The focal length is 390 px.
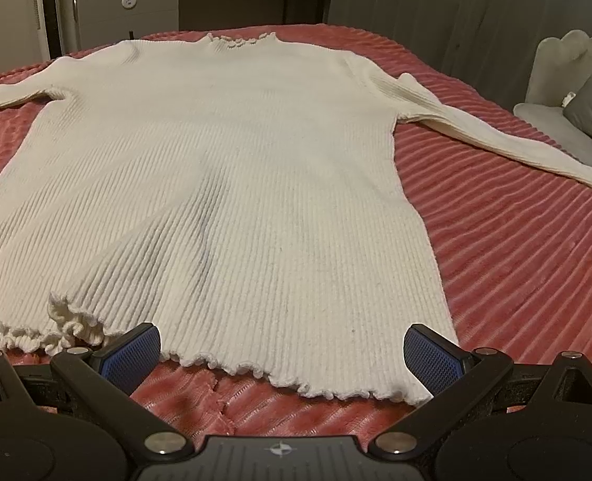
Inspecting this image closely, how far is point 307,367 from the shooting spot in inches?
7.38

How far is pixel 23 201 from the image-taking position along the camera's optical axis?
249 mm

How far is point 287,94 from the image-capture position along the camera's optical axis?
425 mm

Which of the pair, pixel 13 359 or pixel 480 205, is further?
pixel 480 205

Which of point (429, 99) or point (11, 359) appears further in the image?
point (429, 99)

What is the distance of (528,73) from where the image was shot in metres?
1.007

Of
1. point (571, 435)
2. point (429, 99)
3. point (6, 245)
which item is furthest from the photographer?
point (429, 99)

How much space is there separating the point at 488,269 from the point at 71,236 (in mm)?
291

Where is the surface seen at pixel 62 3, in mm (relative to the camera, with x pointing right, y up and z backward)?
(-935, 955, -1154)

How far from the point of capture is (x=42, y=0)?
3.412 feet

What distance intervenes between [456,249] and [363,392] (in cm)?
14.3

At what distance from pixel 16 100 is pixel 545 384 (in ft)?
1.719

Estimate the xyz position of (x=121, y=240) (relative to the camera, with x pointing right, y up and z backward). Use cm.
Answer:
(-10.7, 0.0, -22.4)

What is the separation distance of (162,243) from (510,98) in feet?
4.186

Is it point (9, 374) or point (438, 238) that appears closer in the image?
point (9, 374)

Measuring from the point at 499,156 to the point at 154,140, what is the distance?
364mm

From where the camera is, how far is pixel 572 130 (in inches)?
29.07

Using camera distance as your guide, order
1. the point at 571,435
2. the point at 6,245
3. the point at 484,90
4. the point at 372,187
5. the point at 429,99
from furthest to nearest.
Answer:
the point at 484,90 → the point at 429,99 → the point at 372,187 → the point at 6,245 → the point at 571,435

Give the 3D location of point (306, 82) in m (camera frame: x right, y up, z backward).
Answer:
(0.014, 0.195, -0.456)

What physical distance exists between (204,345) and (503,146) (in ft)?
1.288

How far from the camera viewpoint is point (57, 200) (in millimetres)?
255

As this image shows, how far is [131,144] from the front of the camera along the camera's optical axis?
314mm

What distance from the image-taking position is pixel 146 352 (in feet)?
0.376
